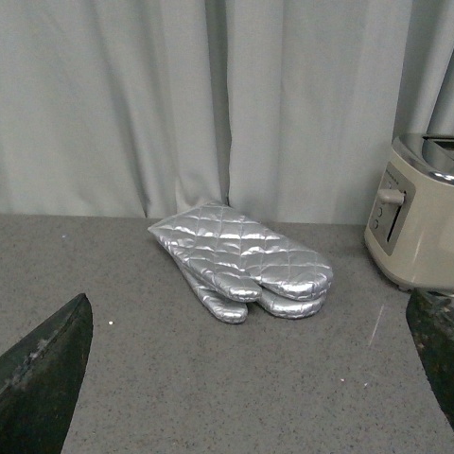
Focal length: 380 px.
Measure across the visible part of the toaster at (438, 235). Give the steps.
Physical size ≈ 22.4 cm
Edges: (438, 136), (438, 290)
Apparent size = 290 − 136 = 154 px
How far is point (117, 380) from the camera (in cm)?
39.8
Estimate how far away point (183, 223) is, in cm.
60.8
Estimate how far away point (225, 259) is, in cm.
53.2
